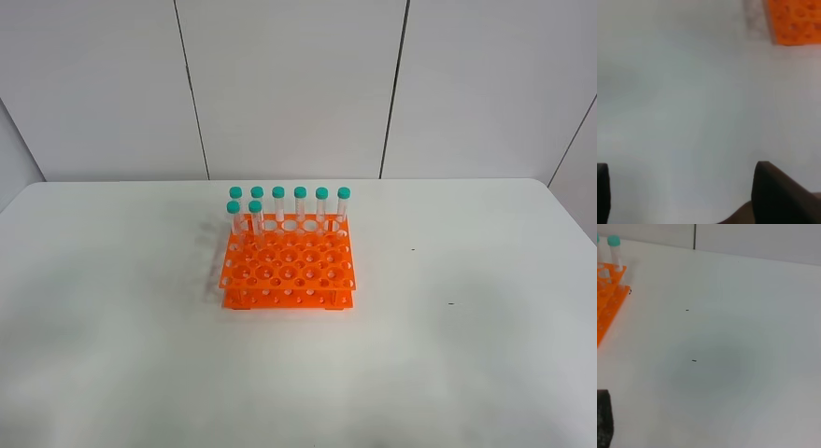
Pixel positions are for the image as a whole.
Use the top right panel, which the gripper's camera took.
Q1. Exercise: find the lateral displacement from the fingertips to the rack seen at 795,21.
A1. right by 16.2 cm

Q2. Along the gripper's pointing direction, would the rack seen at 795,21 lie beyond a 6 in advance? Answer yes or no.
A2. yes

